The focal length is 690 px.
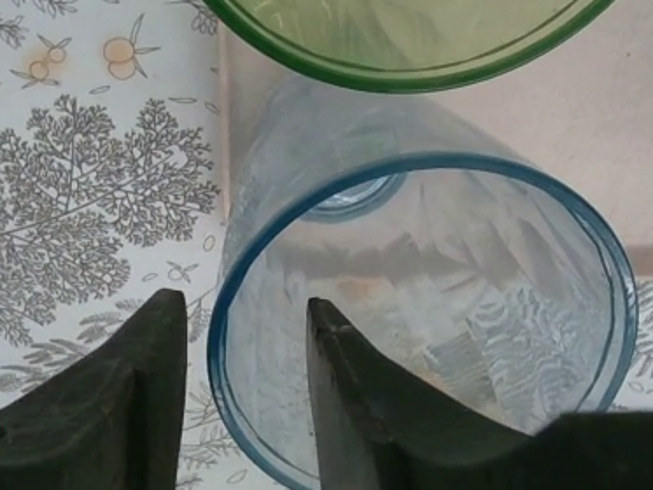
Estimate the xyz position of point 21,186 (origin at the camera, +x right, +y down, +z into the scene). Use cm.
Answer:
(-11.9, -2.3, 25.6)

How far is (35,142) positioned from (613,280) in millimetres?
204

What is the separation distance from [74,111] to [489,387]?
0.576ft

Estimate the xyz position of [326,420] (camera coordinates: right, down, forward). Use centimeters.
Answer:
(0.0, 3.0, 11.9)

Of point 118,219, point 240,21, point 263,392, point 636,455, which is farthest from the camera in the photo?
point 118,219

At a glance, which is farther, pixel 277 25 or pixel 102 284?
pixel 102 284

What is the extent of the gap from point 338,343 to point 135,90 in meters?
0.163

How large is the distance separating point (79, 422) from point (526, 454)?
5.0 cm

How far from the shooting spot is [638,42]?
26.0 cm

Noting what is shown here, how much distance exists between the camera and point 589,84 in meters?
0.265

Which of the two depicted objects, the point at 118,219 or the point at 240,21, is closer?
the point at 240,21

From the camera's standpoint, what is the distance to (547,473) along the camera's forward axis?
0.045 metres

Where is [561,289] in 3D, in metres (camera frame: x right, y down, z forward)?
(0.049, 0.009, 0.153)

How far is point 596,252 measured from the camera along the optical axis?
14.0 centimetres

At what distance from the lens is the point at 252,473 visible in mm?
335

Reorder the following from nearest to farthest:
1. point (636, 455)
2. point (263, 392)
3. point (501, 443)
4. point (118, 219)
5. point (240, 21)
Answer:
point (636, 455) < point (501, 443) < point (240, 21) < point (263, 392) < point (118, 219)

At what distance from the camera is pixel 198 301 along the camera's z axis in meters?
0.289

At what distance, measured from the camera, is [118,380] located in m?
0.092

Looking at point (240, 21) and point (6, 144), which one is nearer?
point (240, 21)

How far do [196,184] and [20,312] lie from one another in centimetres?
9.7

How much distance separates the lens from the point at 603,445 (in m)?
0.043

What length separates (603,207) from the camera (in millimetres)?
290

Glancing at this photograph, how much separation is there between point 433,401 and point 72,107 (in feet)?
0.662
